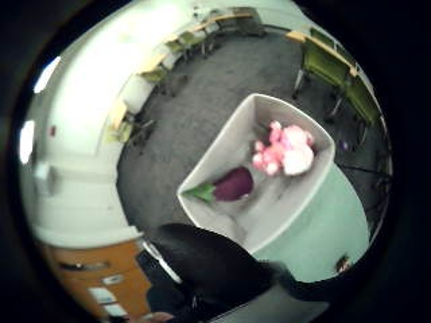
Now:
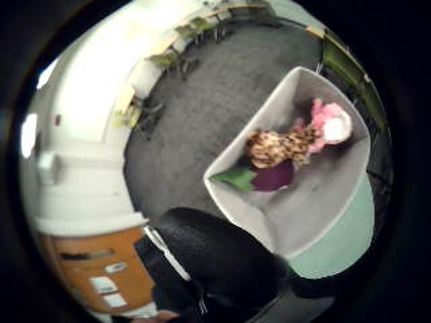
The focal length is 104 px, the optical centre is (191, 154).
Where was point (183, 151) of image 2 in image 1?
[175, 165]
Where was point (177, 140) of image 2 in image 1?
[168, 155]
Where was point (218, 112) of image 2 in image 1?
[205, 127]
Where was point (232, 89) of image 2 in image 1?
[219, 104]
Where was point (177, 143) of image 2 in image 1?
[168, 157]
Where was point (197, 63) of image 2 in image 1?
[185, 79]
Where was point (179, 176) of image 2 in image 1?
[172, 190]
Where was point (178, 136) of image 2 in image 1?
[169, 151]
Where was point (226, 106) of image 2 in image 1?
[214, 121]
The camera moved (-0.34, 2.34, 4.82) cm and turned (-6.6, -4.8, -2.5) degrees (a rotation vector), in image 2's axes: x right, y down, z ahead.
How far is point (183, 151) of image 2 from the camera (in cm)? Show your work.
Same point in image 1: (175, 165)
Lens distortion: small
Without the rotation = (175, 165) rotated by (6.6, 4.8, 2.5) degrees = (184, 152)
Parallax in x = 184 - 183 = 1 px, too small to triangulate
Estimated depth ~ 143.5 cm
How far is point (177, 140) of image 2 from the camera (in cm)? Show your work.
Same point in image 1: (168, 155)
Lens distortion: small
Without the rotation = (168, 155) rotated by (6.6, 4.8, 2.5) degrees = (177, 142)
Parallax in y = 142 - 140 = 2 px, too small to triangulate
Estimated depth ~ 152.4 cm
